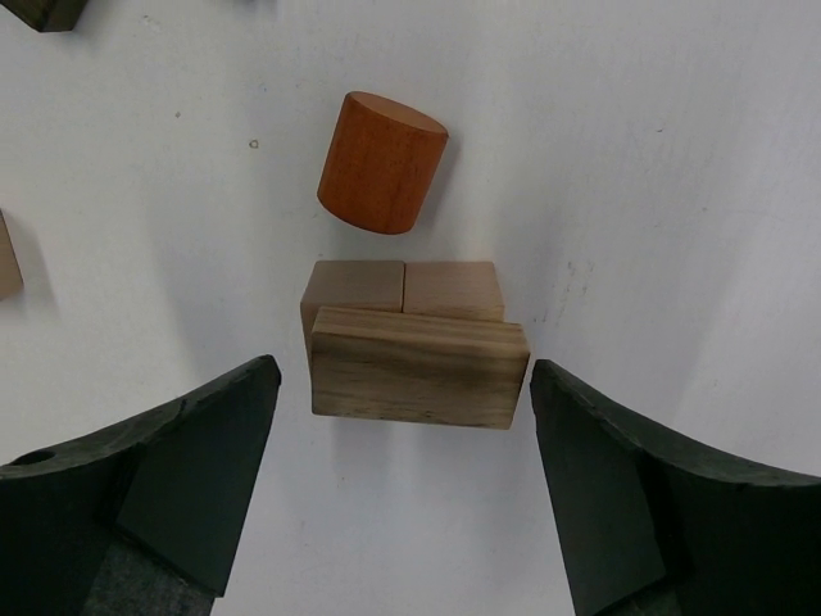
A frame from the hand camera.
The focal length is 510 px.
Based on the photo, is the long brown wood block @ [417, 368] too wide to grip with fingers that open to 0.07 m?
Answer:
No.
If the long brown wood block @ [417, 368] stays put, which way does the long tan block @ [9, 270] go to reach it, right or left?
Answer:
Right.
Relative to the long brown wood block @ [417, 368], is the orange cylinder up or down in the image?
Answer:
Up.
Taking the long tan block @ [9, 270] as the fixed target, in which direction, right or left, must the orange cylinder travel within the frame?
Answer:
Left.
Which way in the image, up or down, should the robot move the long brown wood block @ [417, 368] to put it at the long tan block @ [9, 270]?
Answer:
Up.
